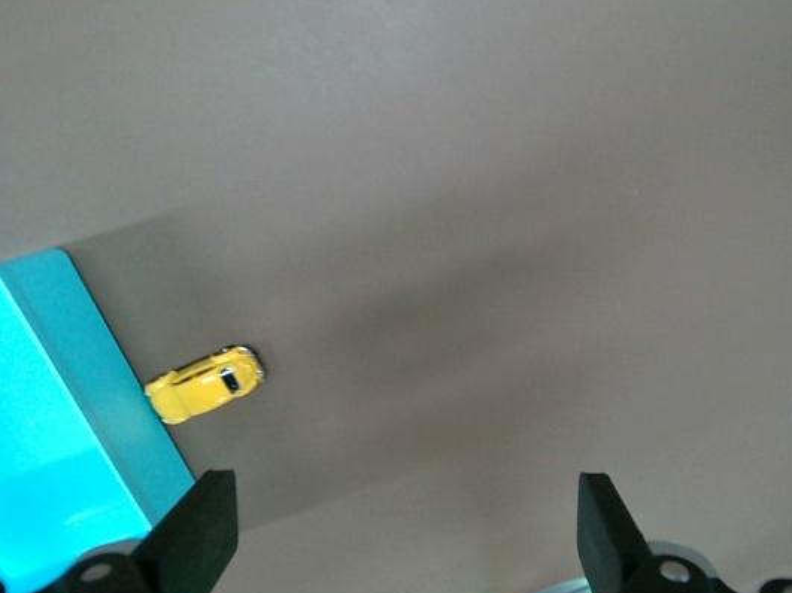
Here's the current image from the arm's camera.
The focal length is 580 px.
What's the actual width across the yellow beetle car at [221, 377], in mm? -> 46
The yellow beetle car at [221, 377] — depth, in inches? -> 20.4
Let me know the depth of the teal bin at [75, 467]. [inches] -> 22.2
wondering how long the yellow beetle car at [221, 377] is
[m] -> 0.106
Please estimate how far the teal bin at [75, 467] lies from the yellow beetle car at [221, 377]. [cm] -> 19.5
